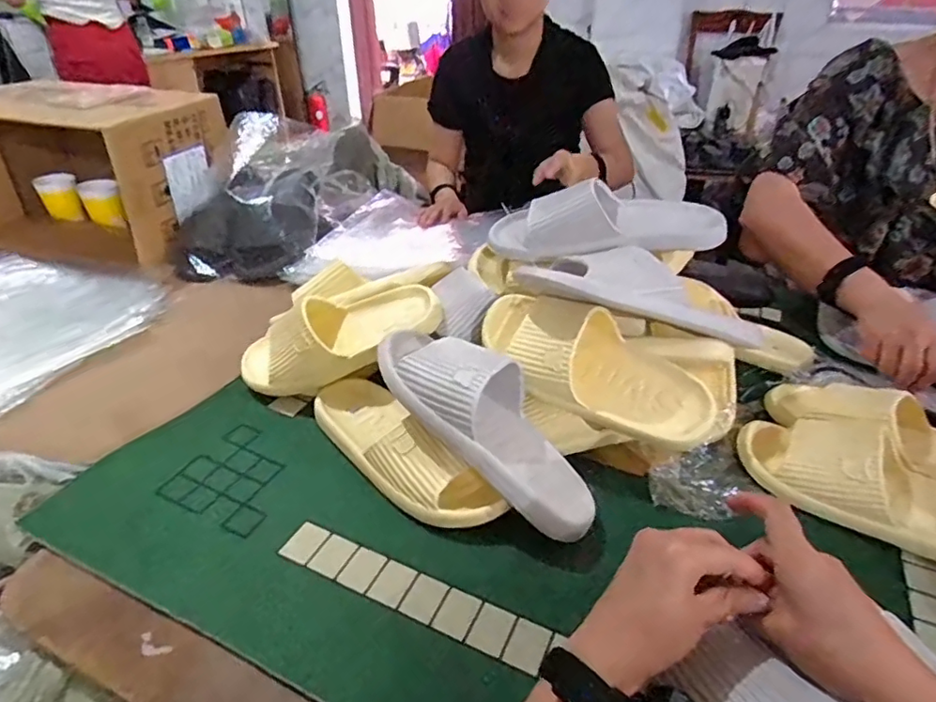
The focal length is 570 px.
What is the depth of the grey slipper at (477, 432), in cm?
56.0
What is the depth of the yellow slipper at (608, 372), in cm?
59.9
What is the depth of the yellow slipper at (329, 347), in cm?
67.4
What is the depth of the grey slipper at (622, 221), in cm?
68.1
